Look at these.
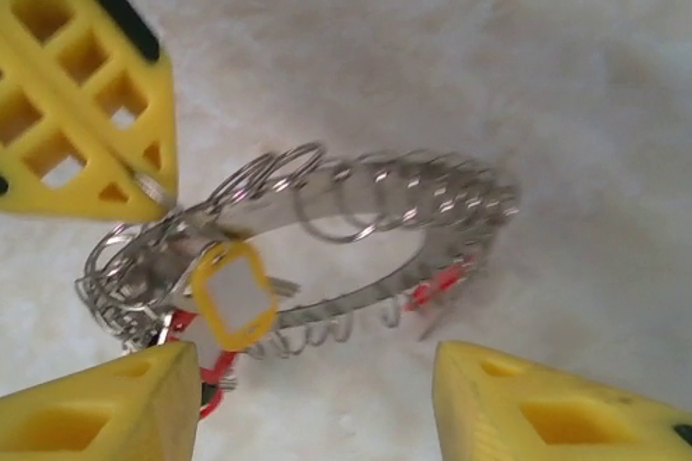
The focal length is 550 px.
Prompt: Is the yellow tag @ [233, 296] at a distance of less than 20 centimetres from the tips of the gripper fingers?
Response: yes

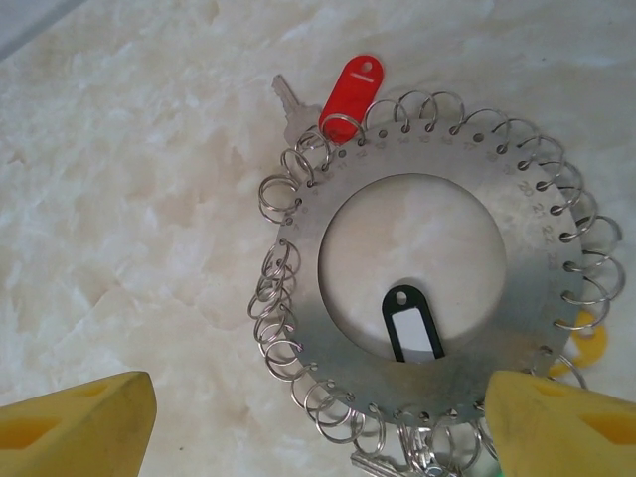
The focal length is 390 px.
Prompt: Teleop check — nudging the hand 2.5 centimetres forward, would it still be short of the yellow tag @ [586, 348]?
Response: yes

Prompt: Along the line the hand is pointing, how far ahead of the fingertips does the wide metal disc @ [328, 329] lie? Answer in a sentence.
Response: The wide metal disc @ [328, 329] is 8.7 centimetres ahead.

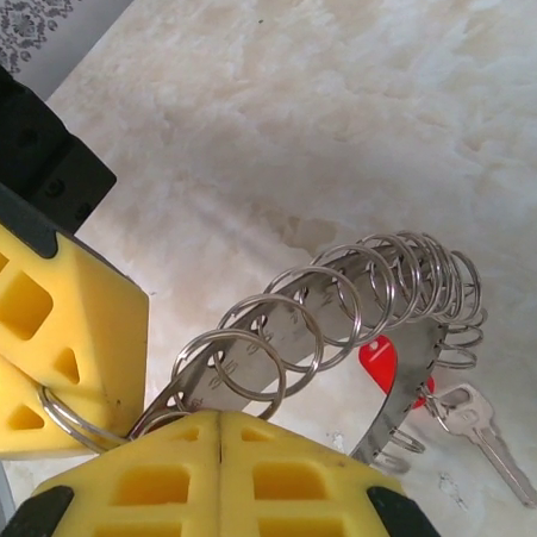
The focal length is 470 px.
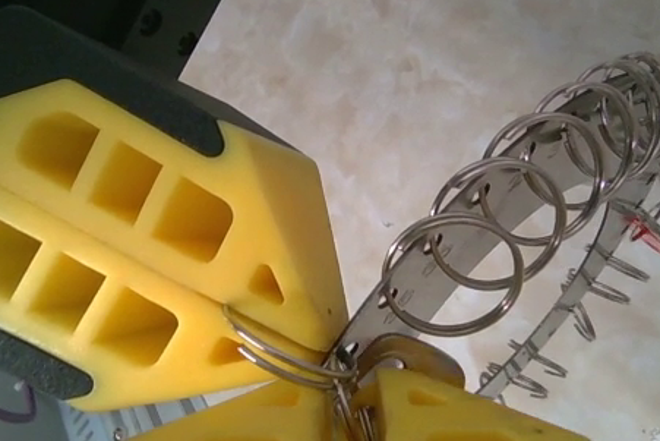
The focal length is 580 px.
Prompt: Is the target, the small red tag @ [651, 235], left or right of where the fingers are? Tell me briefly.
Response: Hmm, right.

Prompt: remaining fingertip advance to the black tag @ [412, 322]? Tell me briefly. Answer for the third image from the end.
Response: 7.7 centimetres in the pointing direction.

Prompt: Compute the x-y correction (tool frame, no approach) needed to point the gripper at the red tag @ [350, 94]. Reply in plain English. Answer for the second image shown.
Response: 1.7 centimetres right and 5.3 centimetres up in the end effector's frame.

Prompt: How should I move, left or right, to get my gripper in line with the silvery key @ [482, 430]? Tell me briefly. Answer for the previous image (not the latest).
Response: Should be right.

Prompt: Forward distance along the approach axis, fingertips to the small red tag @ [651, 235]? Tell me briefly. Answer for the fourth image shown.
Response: 15.9 centimetres or so.

